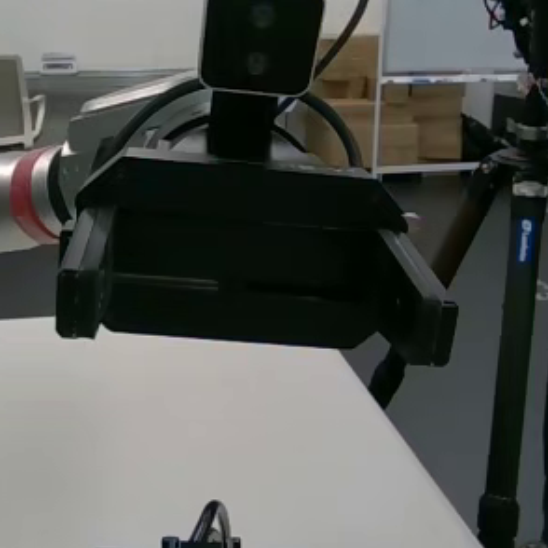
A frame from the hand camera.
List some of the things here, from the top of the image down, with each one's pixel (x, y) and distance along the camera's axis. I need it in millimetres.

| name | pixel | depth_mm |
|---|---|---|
| cardboard box | [358, 58] | 5132 |
| cardboard box | [356, 86] | 5200 |
| cardboard box | [392, 94] | 5029 |
| cardboard box | [427, 103] | 5085 |
| cardboard box | [438, 140] | 5167 |
| cardboard box | [399, 144] | 5060 |

